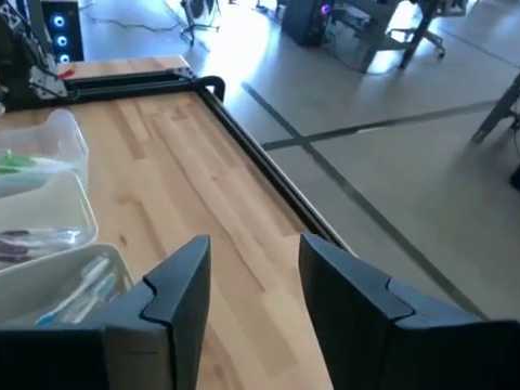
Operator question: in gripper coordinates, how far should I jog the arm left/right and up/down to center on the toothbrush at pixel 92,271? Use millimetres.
left: 157 mm, down: 156 mm
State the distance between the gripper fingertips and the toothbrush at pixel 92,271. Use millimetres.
317 mm
